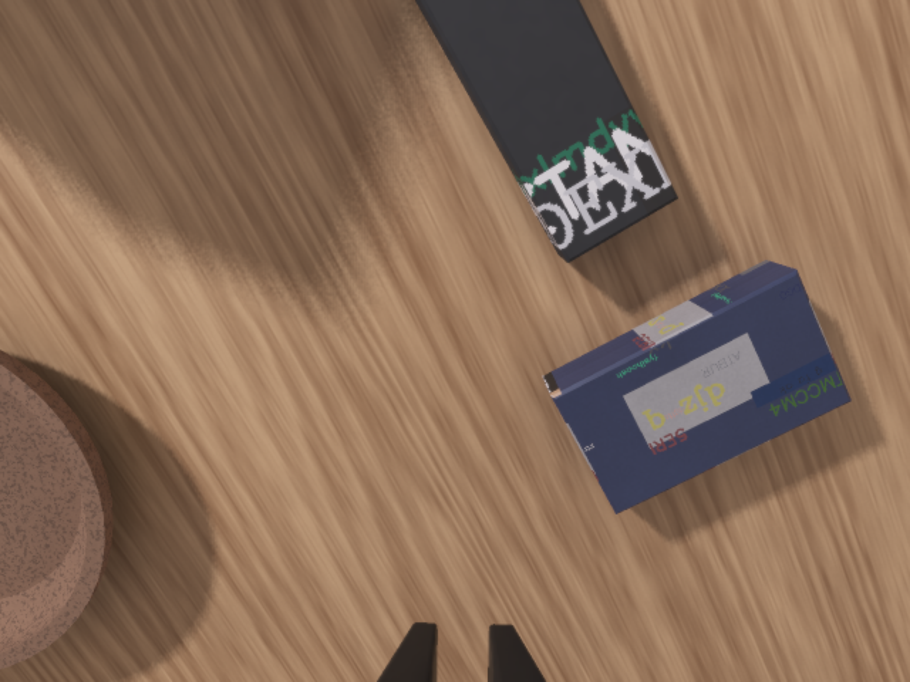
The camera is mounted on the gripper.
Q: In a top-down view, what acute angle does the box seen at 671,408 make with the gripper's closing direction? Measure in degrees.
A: 30
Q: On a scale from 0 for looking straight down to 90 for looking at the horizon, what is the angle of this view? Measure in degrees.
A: 16
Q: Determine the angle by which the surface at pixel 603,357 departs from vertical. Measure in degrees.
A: 0
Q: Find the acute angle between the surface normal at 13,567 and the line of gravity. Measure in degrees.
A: 0
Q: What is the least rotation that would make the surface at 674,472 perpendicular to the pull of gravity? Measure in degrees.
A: 0
